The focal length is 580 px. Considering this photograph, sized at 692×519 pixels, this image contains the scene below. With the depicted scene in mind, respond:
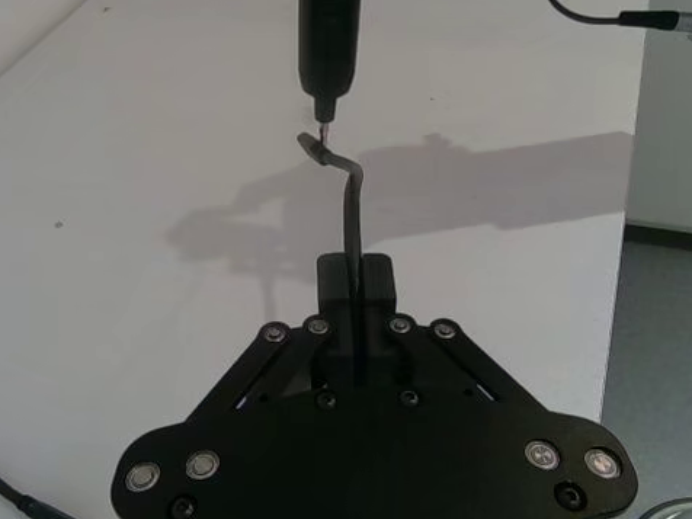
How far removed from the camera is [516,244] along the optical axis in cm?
31.0

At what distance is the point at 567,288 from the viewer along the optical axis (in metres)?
0.290

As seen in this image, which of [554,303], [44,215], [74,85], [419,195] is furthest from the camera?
[74,85]

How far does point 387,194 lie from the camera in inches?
13.58

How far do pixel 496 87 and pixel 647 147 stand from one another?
2.752 ft

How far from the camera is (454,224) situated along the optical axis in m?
0.325

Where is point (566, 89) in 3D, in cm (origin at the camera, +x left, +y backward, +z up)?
(-14.7, -38.0, 11.4)

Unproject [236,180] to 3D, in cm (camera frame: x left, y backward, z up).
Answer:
(7.1, -36.8, 5.1)

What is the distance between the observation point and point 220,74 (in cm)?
44.3

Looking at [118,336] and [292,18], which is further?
[292,18]

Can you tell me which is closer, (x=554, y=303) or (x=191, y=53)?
(x=554, y=303)

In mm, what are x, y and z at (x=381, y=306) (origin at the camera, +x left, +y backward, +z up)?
(-9, -154, -12)

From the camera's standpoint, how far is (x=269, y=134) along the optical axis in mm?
392

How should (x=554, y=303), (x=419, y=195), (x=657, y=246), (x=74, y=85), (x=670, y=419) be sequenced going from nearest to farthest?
1. (x=554, y=303)
2. (x=419, y=195)
3. (x=74, y=85)
4. (x=670, y=419)
5. (x=657, y=246)

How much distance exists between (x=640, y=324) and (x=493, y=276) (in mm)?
988

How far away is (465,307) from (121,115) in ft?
0.986

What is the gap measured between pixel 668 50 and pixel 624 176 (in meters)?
0.757

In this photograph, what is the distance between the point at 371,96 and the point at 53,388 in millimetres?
271

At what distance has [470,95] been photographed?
0.390 m

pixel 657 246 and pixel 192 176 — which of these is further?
pixel 657 246

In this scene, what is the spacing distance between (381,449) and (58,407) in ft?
0.792

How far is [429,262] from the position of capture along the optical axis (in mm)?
311

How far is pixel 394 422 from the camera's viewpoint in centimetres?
10.9
